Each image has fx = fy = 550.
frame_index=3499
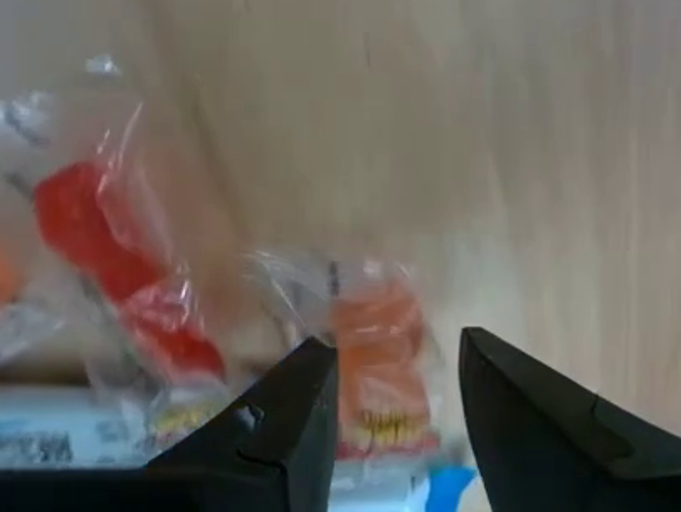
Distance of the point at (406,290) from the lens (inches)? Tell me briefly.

It's 4.4 in away.

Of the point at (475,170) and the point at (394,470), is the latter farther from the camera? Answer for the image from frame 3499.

Yes.

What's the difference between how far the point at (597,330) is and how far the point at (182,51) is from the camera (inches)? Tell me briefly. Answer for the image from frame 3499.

About 1.3 in.

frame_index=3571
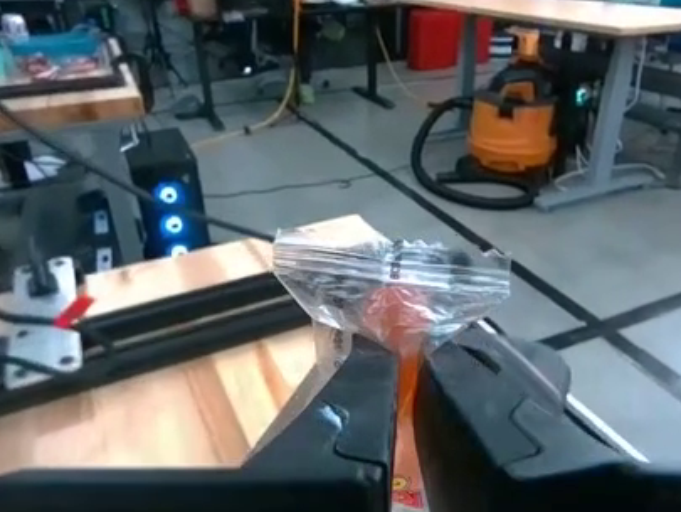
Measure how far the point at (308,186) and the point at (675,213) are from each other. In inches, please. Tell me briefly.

It comes to 71.3 in.

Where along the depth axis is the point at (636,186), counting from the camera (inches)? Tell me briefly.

108.9 in, roughly.

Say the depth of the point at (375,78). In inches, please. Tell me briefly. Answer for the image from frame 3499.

Estimated at 3.6 in.

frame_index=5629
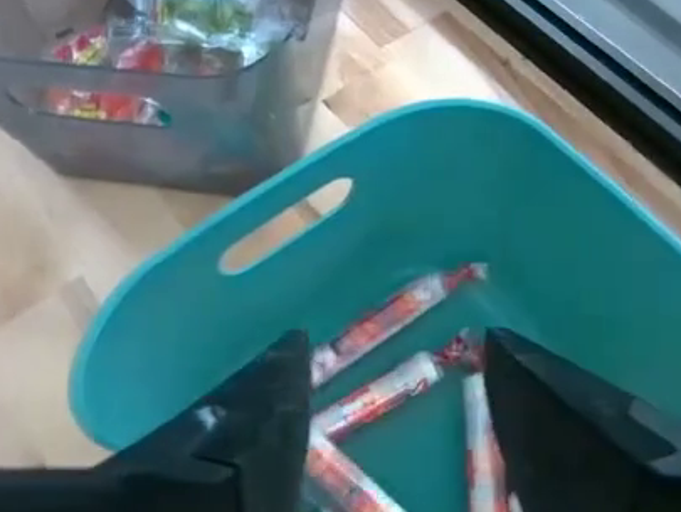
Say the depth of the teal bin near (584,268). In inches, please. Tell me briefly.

The teal bin near (584,268) sits about 6.6 in away.

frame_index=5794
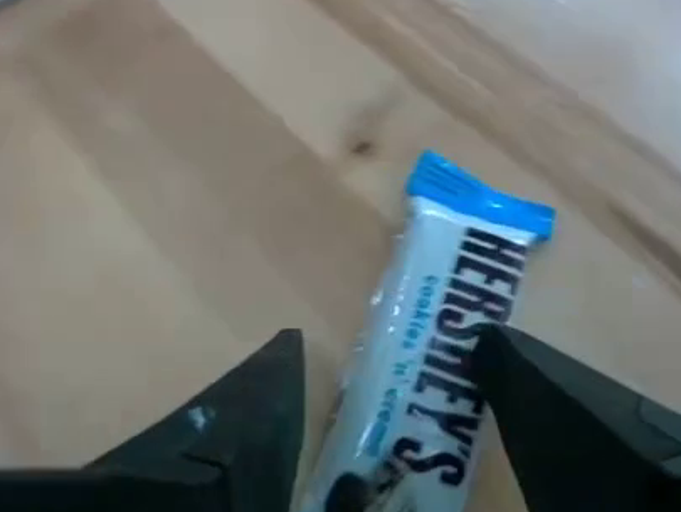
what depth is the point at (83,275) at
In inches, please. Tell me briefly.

I'd estimate 5.2 in.

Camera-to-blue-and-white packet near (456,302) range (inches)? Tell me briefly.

Roughly 4.4 in from the viewpoint.

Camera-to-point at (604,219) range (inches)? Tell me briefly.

4.8 in.

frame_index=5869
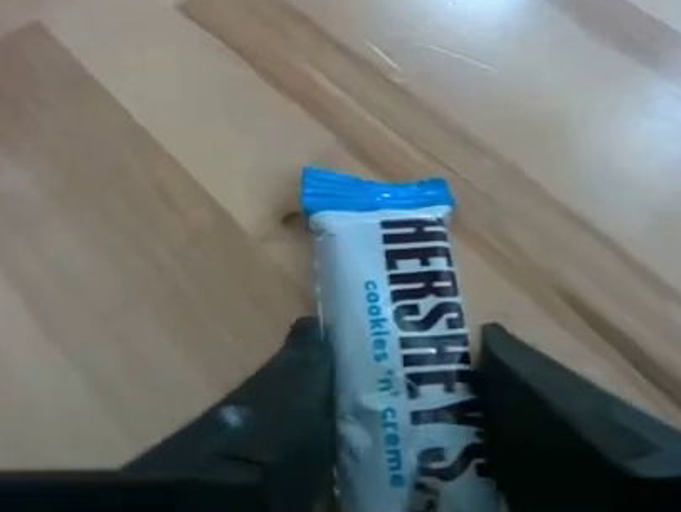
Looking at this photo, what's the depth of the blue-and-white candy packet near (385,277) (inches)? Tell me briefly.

Roughly 3.8 in from the viewpoint.

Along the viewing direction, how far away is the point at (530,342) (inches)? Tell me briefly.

The point at (530,342) sits about 4.0 in away.

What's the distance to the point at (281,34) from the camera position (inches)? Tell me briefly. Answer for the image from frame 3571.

Roughly 162.1 in.

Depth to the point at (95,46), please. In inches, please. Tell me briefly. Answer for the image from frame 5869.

I'd estimate 5.1 in.

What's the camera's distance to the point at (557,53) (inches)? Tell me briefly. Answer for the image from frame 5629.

I'd estimate 10.0 in.

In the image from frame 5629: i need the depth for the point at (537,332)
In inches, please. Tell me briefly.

It's 7.8 in away.

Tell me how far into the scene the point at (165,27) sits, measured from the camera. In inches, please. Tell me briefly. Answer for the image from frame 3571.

About 174.4 in.

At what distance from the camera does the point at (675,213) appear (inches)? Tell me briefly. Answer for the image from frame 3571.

It's roughly 98.7 in from the lens.

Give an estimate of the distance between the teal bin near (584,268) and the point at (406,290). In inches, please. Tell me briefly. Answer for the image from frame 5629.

Somewhere around 2.6 in.

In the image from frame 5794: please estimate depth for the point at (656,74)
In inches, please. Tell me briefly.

Somewhere near 5.2 in.

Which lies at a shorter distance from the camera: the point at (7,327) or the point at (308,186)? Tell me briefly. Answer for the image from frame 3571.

The point at (7,327).

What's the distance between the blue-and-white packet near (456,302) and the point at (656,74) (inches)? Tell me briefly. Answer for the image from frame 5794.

3.1 in or so.

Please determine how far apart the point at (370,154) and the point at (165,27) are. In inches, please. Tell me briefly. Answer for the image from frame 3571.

The distance is about 90.2 in.

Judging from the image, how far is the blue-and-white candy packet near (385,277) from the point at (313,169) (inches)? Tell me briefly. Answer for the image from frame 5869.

Roughly 1.2 in.

